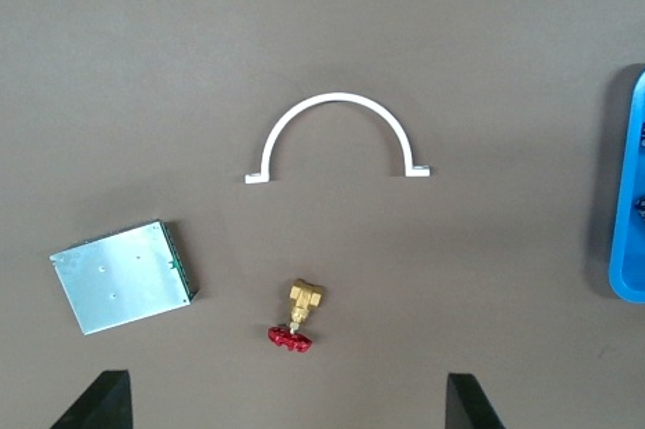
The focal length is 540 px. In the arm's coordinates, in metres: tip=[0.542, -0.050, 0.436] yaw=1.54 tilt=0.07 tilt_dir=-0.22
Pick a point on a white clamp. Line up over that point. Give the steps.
White clamp: pixel (410, 170)
Where the gripper would land: (318, 194)
Gap right in the image ~ 0.099 m
Gap up in the image ~ 0.029 m
Image right, in the arm's axes = (cos(yaw), sin(yaw)) = (cos(1.54), sin(1.54)) = (0.031, 1.000)
Image up, in the arm's axes = (-sin(yaw), cos(yaw)) = (-1.000, 0.031)
Move = gap right * image right + gap up * image up = 0.099 * (0.031, 1.000) + 0.029 * (-1.000, 0.031) = (-0.026, 0.100) m
Target = tip + move = (0.542, -0.050) + (-0.026, 0.100) = (0.516, 0.050) m
Distance to move = sqrt((-0.026)**2 + 0.100**2) = 0.103 m
Lined up before the move (within 0.02 m)? 0.103 >= 0.02, so no
